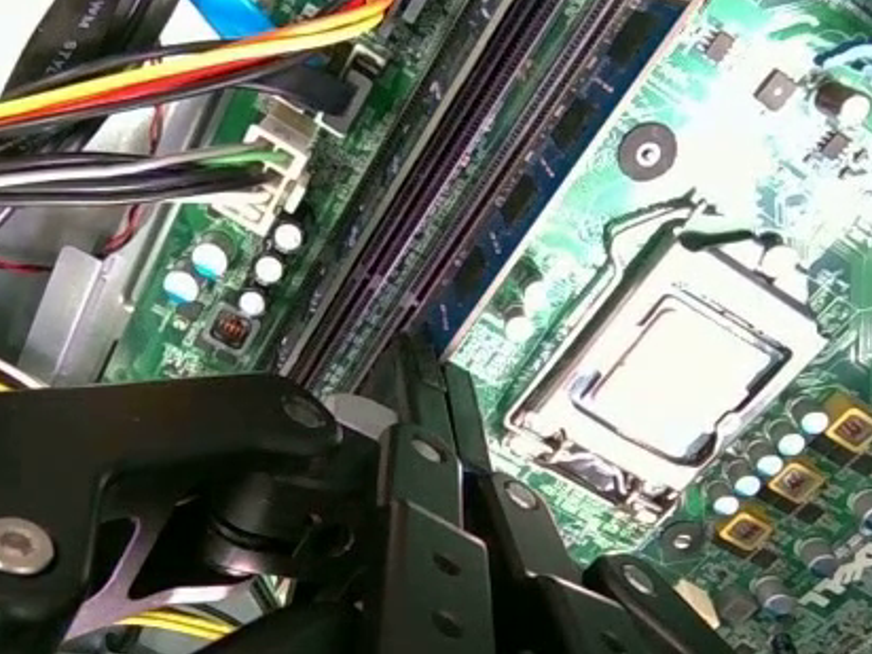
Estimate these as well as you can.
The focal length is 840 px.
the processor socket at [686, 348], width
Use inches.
2.6 inches
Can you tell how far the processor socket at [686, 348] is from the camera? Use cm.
19.2 centimeters
